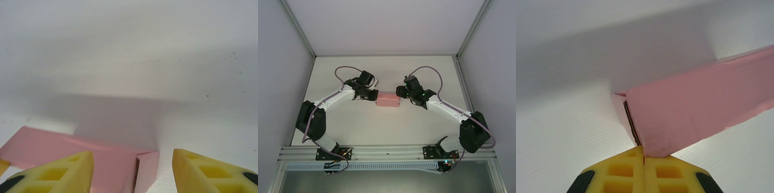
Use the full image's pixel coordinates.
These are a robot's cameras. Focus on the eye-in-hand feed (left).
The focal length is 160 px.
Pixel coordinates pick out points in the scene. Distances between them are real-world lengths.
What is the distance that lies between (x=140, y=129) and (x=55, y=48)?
0.267m

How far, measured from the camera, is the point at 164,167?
0.214 metres

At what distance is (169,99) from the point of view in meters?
0.236

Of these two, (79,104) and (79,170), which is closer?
(79,170)

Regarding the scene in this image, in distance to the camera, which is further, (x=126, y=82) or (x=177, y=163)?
(x=126, y=82)

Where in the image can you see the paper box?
(105,160)

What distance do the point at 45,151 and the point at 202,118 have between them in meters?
0.196

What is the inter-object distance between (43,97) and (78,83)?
0.088 metres

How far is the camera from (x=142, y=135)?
0.772ft

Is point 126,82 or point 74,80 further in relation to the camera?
point 74,80

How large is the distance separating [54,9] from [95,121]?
0.318 m

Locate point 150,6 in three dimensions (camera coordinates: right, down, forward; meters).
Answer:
(0.040, -0.170, 0.295)

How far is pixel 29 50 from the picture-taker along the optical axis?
0.380 meters

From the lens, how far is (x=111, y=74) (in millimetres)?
283

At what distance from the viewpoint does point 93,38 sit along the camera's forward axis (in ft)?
1.053

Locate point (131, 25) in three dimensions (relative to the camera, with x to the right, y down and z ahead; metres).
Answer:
(0.003, -0.136, 0.298)

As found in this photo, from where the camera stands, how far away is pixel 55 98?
1.019 feet

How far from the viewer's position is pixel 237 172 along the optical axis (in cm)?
6.4
